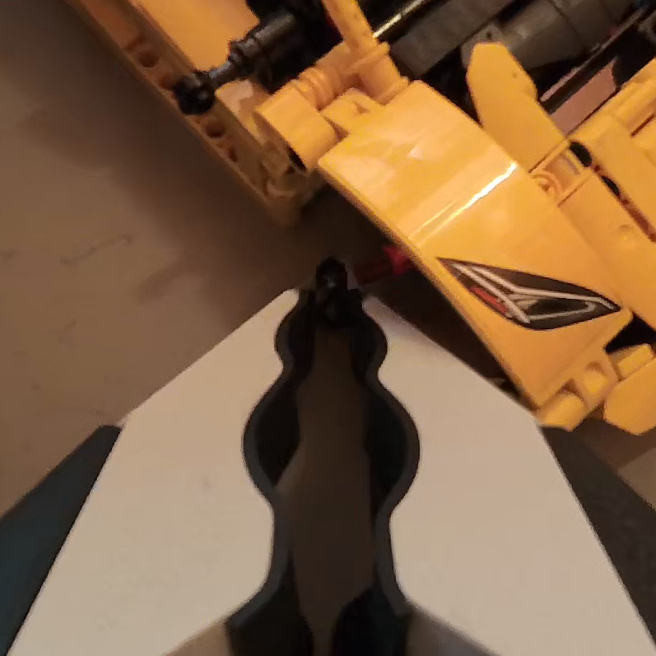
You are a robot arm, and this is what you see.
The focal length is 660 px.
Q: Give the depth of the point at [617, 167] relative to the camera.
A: 0.120 m.
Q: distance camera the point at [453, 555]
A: 0.074 m.
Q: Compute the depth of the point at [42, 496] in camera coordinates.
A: 0.083 m.
